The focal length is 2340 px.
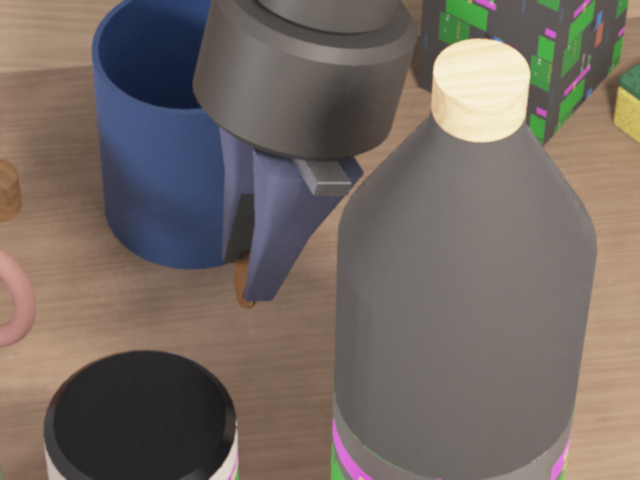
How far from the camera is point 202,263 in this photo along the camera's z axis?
1088 millimetres

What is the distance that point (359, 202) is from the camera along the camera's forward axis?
2.573ft

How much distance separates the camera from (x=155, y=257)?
1089mm

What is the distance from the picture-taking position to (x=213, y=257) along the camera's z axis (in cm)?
108.6

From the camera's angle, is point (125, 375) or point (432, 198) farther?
point (125, 375)

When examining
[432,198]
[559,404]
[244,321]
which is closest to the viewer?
[432,198]

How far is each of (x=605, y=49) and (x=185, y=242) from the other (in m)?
0.239

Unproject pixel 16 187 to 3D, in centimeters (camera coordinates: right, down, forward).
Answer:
(-14.3, -2.5, 110.0)

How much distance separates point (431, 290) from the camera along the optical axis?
759 mm

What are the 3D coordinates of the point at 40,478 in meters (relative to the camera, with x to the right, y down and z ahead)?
(-0.120, 0.103, 1.009)

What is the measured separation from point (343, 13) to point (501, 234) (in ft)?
0.428

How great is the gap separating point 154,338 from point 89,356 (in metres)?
0.031

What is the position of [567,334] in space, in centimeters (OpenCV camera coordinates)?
(8.3, 3.2, 78.4)

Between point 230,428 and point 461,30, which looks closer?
point 230,428

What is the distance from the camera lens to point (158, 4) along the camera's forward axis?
1.073m

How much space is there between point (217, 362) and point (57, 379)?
72 mm

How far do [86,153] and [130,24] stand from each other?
0.304 ft

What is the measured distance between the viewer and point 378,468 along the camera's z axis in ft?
2.727

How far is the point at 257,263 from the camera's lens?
907mm

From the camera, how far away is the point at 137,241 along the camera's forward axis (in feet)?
3.568

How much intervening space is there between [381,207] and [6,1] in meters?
0.494

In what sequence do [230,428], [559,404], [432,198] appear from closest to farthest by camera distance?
[432,198]
[559,404]
[230,428]
